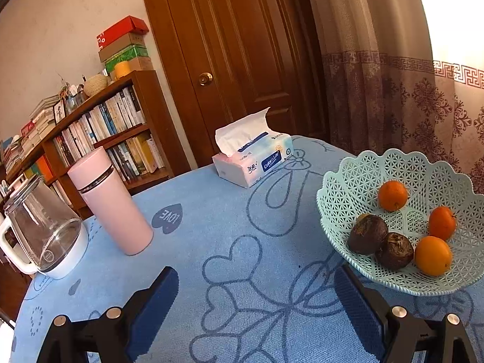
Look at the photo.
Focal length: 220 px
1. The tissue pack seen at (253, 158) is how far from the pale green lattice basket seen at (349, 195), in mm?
Looks like 166 millimetres.
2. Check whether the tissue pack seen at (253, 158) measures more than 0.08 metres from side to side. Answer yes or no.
Yes.
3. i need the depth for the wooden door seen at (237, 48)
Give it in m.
Approximately 0.865 metres.
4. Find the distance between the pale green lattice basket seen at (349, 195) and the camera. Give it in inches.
10.0 inches or so.
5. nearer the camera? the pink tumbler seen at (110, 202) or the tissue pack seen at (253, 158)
The pink tumbler is closer to the camera.
